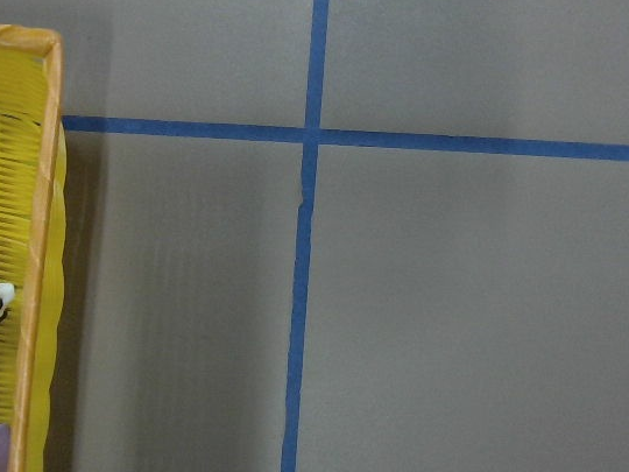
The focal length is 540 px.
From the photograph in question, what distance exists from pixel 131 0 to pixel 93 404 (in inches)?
10.71

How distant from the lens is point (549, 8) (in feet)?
1.148

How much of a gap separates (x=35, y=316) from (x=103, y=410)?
0.100m

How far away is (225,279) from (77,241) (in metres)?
0.103

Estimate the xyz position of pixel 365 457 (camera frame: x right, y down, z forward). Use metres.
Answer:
(0.033, 0.146, 0.353)

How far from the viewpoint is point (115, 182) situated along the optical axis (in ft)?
1.173

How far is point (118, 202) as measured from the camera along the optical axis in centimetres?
35.8

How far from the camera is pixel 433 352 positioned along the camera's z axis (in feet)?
1.155

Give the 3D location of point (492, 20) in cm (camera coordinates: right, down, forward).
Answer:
(11.4, -13.9, 35.1)

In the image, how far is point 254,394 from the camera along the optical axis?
0.356 m

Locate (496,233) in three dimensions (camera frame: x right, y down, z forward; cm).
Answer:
(11.8, -0.1, 35.1)

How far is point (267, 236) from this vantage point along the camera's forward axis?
35.6 centimetres

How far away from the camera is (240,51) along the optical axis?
1.172 feet

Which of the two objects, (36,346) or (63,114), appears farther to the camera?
(63,114)

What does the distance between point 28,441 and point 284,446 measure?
155 millimetres

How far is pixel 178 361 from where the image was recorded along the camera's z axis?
357mm

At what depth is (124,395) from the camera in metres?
0.357

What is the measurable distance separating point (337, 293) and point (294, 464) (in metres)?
0.118

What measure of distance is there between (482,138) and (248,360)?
8.32 inches

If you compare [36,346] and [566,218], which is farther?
[566,218]

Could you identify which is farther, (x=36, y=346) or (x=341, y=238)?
(x=341, y=238)
